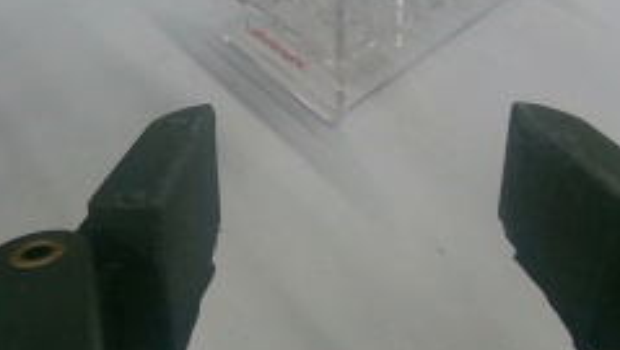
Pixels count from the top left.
Prompt: Please report the distance between the lens and the spot at pixel (250, 32). A rough figure will do. Say it as you would aloud.
Response: Twenty-four centimetres

Prompt: What's the spatial distance between the spot at pixel (608, 327) and the spot at pixel (195, 213)? A rough figure will do. Say it as you would aloud.
Response: Six centimetres

Prompt: Taking depth into account, what's the distance between the spot at pixel (540, 245) and the spot at pixel (250, 32)? A rough figure will do. Say it as you would aloud.
Response: Seventeen centimetres

Prompt: The spot at pixel (540, 245) closer than 5 centimetres to the lens?
Response: No

Prompt: In this picture, how far from the camera is the spot at pixel (424, 86)? A rough figure will do. Say it as you would aloud.
Response: Twenty-four centimetres

Prompt: Next: the spot at pixel (405, 206) or the spot at pixel (195, 213), which is closer to the camera?
Response: The spot at pixel (195, 213)

Prompt: The spot at pixel (608, 327) is less than 20 centimetres from camera, true?
Response: Yes

Prompt: camera to the spot at pixel (239, 125) distance pls
A rough figure will do. Say it as you would aloud.
Response: Twenty-three centimetres

